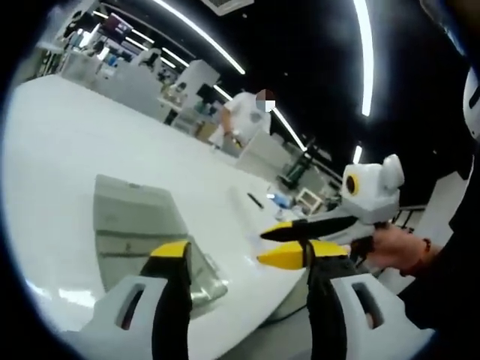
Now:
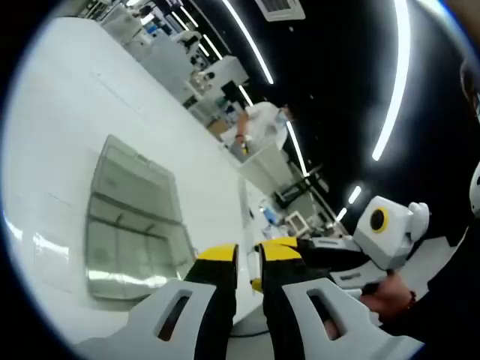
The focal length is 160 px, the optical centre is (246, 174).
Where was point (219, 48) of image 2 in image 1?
[182, 56]
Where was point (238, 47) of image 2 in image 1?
[201, 49]
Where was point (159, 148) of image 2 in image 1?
[150, 171]
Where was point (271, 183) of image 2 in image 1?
[272, 168]
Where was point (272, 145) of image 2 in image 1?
[261, 132]
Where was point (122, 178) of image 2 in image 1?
[121, 210]
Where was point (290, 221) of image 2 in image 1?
[301, 199]
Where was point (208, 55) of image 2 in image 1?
[174, 67]
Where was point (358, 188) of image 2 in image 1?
[358, 148]
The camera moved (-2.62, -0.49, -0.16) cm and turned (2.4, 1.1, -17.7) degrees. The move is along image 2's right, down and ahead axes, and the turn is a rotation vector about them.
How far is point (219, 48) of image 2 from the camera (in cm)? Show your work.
Same point in image 1: (182, 56)
Lens distortion: too large to triangulate
Depth ≈ 376.1 cm
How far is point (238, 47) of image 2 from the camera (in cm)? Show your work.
Same point in image 1: (201, 49)
Lens distortion: too large to triangulate
Depth ≈ 372.3 cm
